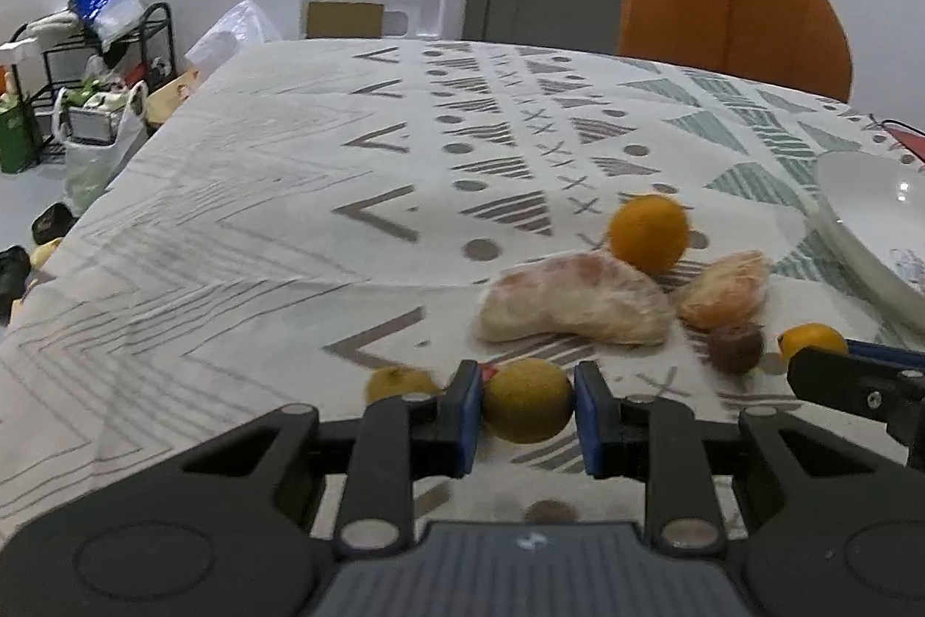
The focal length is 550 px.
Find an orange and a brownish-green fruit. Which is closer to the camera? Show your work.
Orange: pixel (648, 229), depth ≈ 26.4 cm
Brownish-green fruit: pixel (526, 396), depth ≈ 13.3 cm
Comparison: 13.3 < 26.4
Answer: brownish-green fruit
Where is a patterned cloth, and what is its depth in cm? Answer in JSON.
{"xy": [314, 226], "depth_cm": 26.4}
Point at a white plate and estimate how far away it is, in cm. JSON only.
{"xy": [886, 220], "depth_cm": 36.9}
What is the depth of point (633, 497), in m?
0.18
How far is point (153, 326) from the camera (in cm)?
19.8
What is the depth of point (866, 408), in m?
0.13
